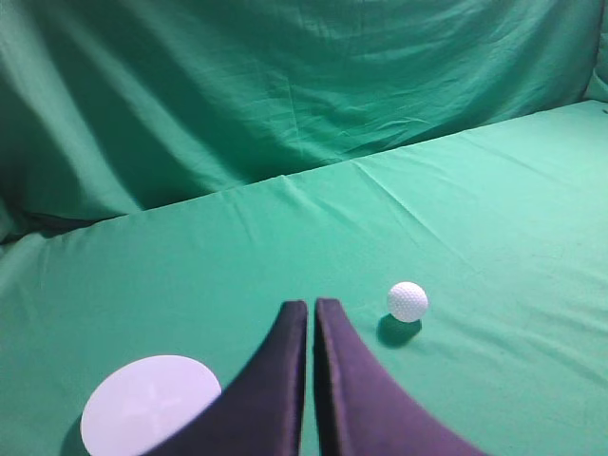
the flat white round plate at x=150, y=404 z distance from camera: 41.9 cm
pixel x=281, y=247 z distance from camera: 62.5 cm
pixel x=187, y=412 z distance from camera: 41.1 cm
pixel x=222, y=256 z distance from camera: 62.3 cm
